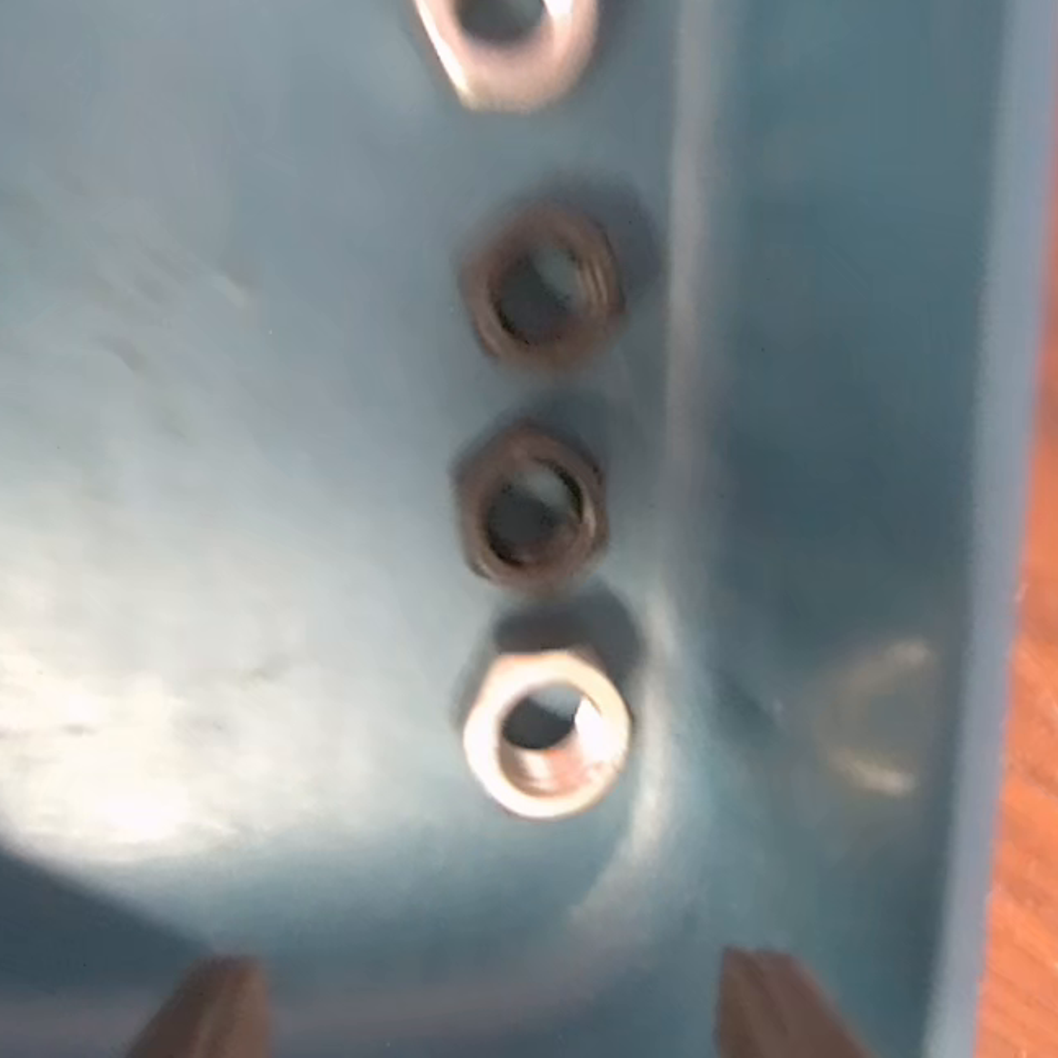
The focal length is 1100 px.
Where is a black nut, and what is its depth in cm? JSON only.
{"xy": [533, 485], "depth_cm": 17.1}
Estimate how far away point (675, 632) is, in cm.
17.6
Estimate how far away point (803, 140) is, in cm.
14.9
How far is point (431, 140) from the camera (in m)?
0.169
